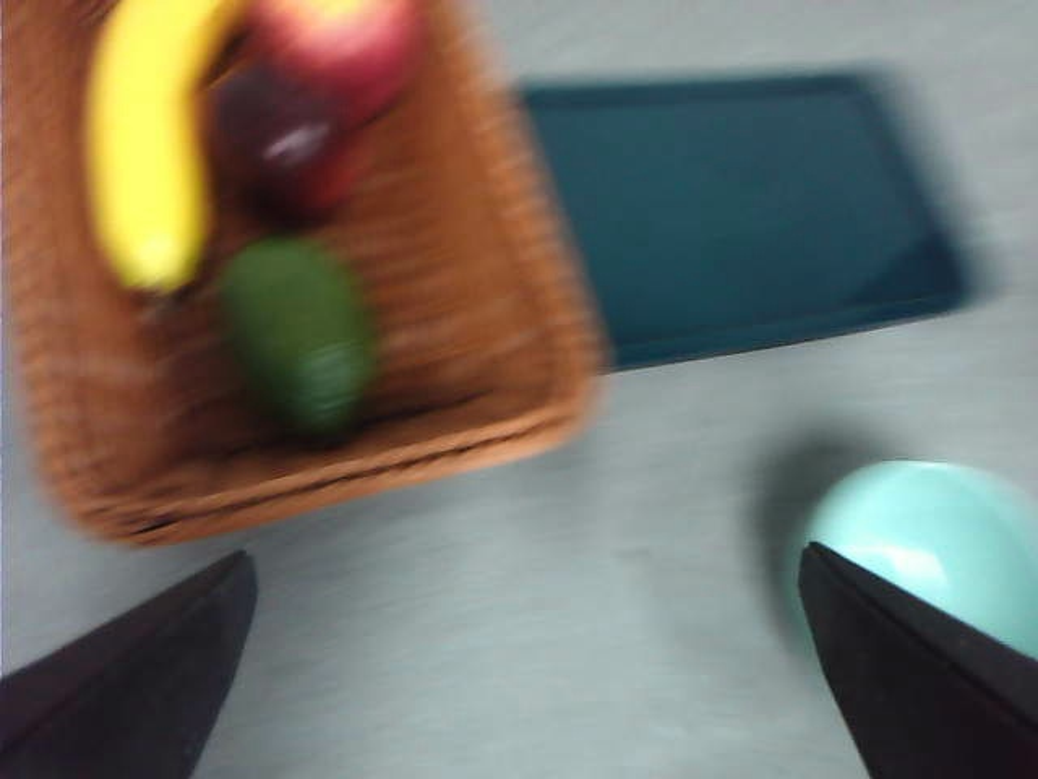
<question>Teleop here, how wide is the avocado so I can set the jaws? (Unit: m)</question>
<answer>0.051 m</answer>
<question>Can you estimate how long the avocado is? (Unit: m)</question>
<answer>0.078 m</answer>
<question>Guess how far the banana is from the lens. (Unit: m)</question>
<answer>0.286 m</answer>
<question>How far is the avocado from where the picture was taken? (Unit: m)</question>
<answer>0.271 m</answer>
